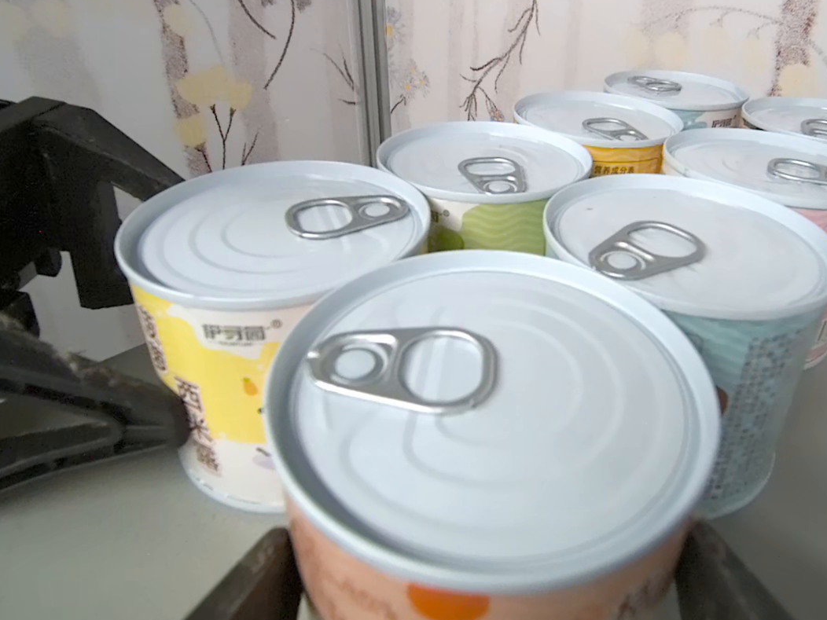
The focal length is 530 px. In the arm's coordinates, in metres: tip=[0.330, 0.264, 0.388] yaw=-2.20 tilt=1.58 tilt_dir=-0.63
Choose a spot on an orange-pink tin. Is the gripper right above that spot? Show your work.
Orange-pink tin: pixel (487, 423)
Spot straight below the gripper: (479, 559)
Gap right in the image ≈ 0.000 m
Gap up in the image ≈ -0.004 m
Image right, in the arm's axes = (cos(yaw), sin(yaw)) = (cos(-2.20), sin(-2.20)) = (-0.589, -0.808)
Image up, in the arm's axes = (-sin(yaw), cos(yaw)) = (0.808, -0.589)
Move = gap right × image right + gap up × image up = 0.000 × (-0.589, -0.808) + (-0.004) × (0.808, -0.589) = (-0.003, 0.002) m
New position = tip + move = (0.330, 0.264) + (-0.003, 0.002) = (0.327, 0.266) m
Length of the move = √((-0.003)² + 0.002²) = 0.004 m
Lined up (within 0.02 m)? 0.004 < 0.02, so yes
